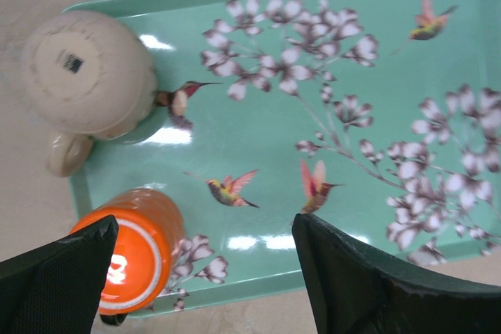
Query: Would the mug at x=88, y=69 be in the half of this photo touching the neighbouring image if the neighbour went on the left?
Result: yes
Query: To approach the mug at x=88, y=69 from its side facing away from the gripper, should you come in from the left or right, in the camera's view?
Result: left
Query: With columns numbered from the right edge, is the column shift that would bring the tray at x=354, y=102 to the centre negative or positive?
Result: positive
